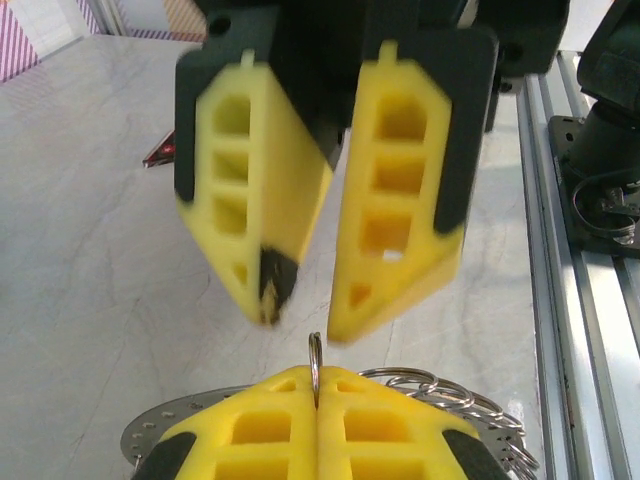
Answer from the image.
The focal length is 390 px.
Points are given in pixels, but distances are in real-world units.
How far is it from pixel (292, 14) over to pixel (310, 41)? 1.0 cm
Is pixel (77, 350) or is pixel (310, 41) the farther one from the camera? pixel (77, 350)
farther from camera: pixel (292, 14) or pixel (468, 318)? pixel (468, 318)
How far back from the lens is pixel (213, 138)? 9.5 cm
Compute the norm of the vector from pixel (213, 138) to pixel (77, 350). 24.1 cm
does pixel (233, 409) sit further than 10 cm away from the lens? no
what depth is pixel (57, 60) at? 62.1 cm
